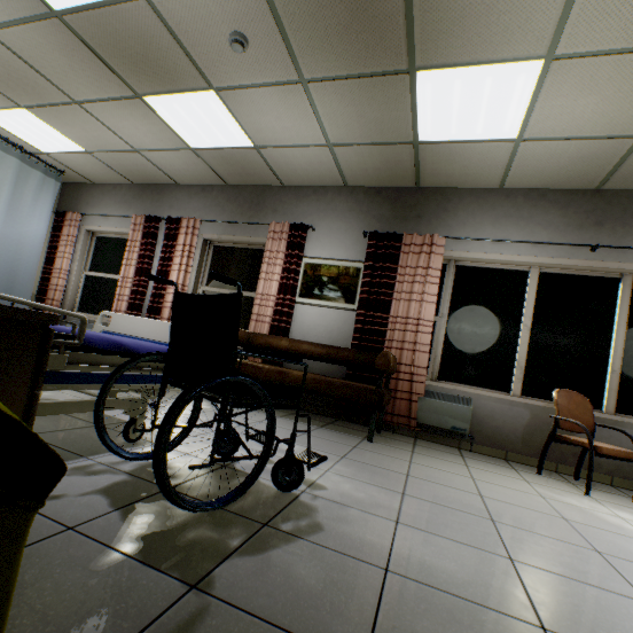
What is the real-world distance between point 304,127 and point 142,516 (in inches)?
165

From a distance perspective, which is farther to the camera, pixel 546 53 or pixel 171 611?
pixel 546 53

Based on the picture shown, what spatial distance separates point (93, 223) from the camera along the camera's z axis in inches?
270

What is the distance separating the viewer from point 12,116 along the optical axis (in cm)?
509

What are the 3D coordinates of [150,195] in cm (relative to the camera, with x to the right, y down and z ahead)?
(-299, -215, 656)

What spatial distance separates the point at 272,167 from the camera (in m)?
5.33

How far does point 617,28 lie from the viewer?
2701 millimetres

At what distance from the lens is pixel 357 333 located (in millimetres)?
4895

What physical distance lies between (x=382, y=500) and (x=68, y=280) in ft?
23.7

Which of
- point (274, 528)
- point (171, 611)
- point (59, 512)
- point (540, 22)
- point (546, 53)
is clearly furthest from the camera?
point (546, 53)

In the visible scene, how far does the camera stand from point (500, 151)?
4.17 metres

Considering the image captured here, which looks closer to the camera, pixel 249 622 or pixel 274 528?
pixel 249 622

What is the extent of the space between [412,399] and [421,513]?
2627mm

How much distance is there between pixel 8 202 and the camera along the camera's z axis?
2.72 metres

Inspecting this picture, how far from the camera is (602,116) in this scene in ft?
11.4

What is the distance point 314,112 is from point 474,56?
5.22ft

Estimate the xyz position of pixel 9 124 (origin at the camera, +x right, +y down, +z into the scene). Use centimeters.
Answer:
(-452, -281, 532)

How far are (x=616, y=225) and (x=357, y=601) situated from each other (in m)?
5.07

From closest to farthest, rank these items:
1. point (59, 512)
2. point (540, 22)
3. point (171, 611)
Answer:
point (171, 611)
point (59, 512)
point (540, 22)

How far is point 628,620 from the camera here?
1326 millimetres

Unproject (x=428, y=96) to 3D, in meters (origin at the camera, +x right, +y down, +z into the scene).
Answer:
(1.02, -2.01, 3.56)

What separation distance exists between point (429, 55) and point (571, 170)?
7.43 ft

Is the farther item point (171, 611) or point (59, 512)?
point (59, 512)
